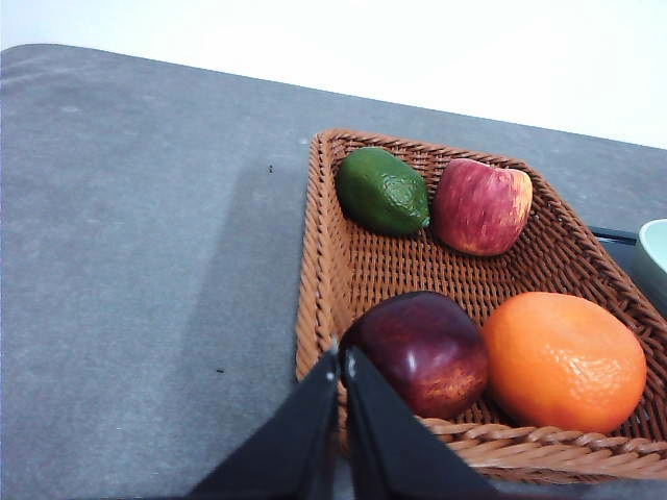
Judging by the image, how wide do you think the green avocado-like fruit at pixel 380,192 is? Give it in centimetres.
My estimate is 8.1 centimetres.

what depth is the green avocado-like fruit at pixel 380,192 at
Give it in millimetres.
Somewhere near 348 millimetres.

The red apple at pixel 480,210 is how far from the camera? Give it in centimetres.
The camera is 33.5 centimetres from the red apple at pixel 480,210.

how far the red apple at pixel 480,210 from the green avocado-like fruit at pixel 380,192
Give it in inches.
Just about 2.9 inches.

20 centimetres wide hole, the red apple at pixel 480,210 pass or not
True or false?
true

